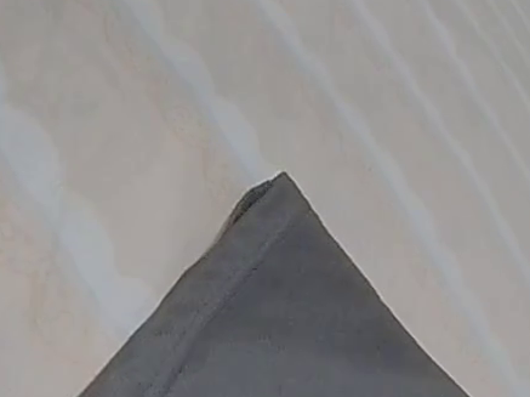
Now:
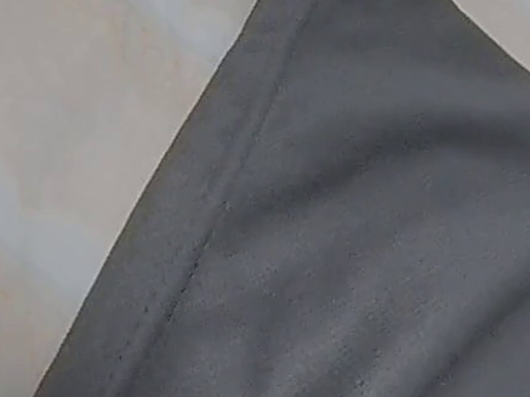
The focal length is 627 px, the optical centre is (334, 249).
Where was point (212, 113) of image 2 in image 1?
[106, 395]
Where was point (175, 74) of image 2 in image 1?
[79, 348]
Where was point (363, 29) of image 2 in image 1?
[278, 319]
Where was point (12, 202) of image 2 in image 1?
out of view
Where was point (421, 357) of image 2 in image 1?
out of view
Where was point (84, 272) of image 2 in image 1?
out of view
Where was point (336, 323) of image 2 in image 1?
out of view
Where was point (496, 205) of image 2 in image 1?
out of view
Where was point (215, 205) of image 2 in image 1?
out of view
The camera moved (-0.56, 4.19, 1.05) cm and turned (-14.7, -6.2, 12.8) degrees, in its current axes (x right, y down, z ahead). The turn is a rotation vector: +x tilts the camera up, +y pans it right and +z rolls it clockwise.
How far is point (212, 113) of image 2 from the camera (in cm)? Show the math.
Match in image 1: (106, 395)
Lens distortion: too large to triangulate
Depth ≈ 15.7 cm
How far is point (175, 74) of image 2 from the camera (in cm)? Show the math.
Match in image 1: (79, 348)
Lens distortion: too large to triangulate
Depth ≈ 15.5 cm
